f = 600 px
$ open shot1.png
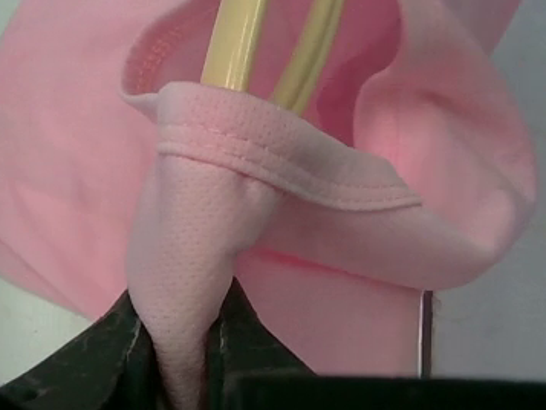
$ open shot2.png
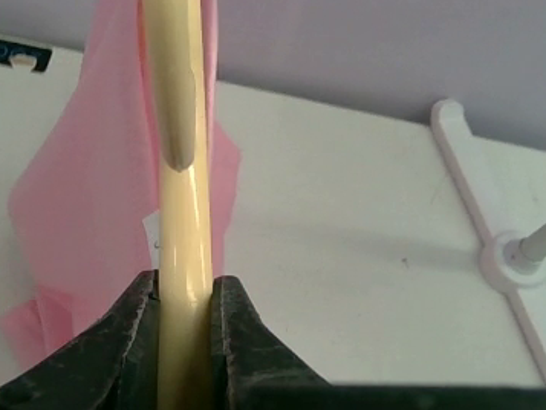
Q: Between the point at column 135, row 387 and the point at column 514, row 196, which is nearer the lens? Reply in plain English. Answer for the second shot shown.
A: The point at column 135, row 387.
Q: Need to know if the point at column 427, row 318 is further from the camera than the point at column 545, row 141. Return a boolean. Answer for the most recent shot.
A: False
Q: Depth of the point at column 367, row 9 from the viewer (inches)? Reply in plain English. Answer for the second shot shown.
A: Approximately 22.5 inches.
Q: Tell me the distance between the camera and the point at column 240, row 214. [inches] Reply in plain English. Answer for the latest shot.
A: The camera is 23.0 inches from the point at column 240, row 214.
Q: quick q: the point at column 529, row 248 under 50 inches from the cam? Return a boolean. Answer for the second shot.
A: True
